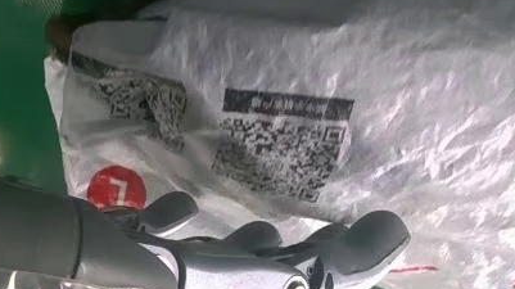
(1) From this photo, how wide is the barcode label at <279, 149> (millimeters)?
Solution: About 18 mm
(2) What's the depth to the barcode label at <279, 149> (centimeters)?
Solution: About 8.6 cm
